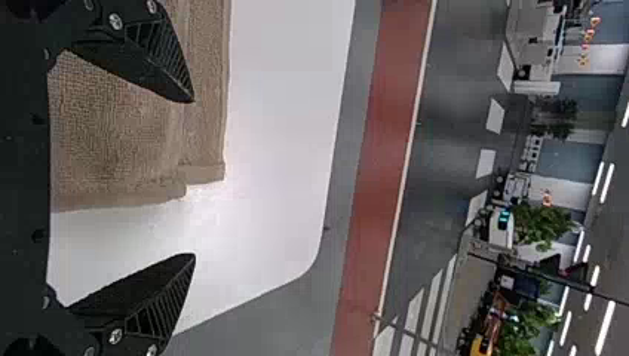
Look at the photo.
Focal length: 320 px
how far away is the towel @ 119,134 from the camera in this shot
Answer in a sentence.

By my estimate, the towel @ 119,134 is 0.19 m from the camera.

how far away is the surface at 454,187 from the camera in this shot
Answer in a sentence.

By my estimate, the surface at 454,187 is 4.81 m from the camera.

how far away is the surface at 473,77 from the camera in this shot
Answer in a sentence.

By my estimate, the surface at 473,77 is 4.41 m from the camera.

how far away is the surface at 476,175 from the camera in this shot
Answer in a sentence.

By my estimate, the surface at 476,175 is 6.23 m from the camera.

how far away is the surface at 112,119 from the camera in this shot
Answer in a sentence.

By my estimate, the surface at 112,119 is 0.19 m from the camera.

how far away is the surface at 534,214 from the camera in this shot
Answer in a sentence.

By my estimate, the surface at 534,214 is 8.02 m from the camera.

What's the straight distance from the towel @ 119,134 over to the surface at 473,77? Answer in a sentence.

A string stretched from the towel @ 119,134 to the surface at 473,77 would measure 4.97 m.

